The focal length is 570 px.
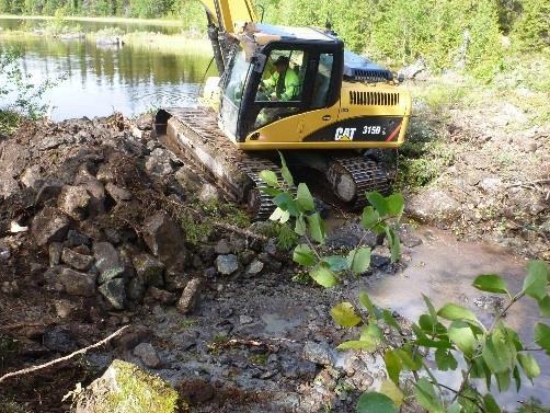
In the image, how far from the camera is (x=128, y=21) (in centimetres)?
7893

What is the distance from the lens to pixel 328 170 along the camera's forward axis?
9003mm

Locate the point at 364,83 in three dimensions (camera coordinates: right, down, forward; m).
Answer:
(1.37, -1.89, 8.78)

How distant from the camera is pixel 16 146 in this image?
7.66 metres

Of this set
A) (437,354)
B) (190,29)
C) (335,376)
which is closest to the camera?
(437,354)

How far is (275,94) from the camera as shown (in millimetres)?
7853

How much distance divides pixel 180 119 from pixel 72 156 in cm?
288

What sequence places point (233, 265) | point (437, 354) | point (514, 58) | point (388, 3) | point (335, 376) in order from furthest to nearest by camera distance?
point (388, 3) > point (514, 58) > point (233, 265) > point (335, 376) > point (437, 354)

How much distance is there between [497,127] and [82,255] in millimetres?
9160

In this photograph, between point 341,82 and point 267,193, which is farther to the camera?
point 341,82

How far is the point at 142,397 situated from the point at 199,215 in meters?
4.44

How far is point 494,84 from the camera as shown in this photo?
57.3ft

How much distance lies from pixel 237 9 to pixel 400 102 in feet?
9.40

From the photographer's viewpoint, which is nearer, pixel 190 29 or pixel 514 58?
pixel 514 58

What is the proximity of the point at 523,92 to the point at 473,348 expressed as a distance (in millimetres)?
16579

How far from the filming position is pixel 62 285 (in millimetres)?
5530

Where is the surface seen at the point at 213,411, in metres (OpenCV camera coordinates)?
(-0.48, 1.58, 4.37)

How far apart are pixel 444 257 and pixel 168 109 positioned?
5.70 m

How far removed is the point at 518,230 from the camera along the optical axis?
825 centimetres

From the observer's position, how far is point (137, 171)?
7.08m

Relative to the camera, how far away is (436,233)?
8.34 meters

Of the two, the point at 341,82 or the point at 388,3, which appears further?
the point at 388,3

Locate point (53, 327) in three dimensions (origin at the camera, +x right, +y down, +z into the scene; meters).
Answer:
(-1.94, 1.05, 4.91)
